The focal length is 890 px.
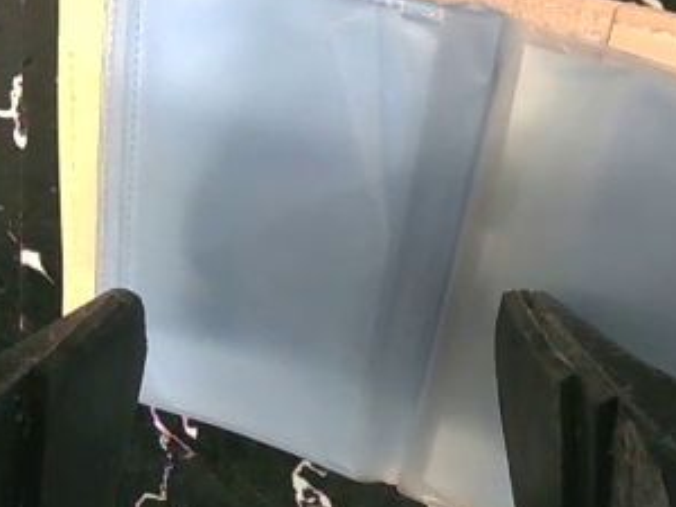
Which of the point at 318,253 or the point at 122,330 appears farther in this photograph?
the point at 318,253

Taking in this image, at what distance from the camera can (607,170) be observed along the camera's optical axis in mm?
137

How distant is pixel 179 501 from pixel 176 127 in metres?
0.10

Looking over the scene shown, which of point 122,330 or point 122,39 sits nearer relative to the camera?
point 122,330

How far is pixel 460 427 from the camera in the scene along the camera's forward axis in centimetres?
16.6

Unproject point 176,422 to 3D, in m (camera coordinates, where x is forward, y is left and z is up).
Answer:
(0.205, 0.036, -0.038)

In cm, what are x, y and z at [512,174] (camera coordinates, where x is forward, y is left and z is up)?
(14.4, -2.9, 1.3)

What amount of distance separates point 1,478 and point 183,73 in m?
0.09

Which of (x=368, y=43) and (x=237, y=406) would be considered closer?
(x=368, y=43)

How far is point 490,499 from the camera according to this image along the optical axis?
0.17m

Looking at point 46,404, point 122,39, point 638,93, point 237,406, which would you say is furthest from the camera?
point 237,406

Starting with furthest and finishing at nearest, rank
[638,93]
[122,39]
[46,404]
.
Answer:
[122,39], [638,93], [46,404]

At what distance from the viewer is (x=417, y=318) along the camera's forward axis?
159mm

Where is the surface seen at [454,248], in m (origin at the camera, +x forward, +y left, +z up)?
(0.153, -0.020, 0.001)

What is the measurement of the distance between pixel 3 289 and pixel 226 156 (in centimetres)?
7.9

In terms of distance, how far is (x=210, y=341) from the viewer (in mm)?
177

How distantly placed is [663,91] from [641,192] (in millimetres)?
16

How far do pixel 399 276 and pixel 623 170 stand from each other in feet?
0.14

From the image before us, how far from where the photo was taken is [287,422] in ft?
0.58

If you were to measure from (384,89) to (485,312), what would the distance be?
0.04 metres

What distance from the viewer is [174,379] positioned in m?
0.18

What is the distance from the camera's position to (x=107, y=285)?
0.18 metres

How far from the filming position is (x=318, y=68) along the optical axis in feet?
0.48
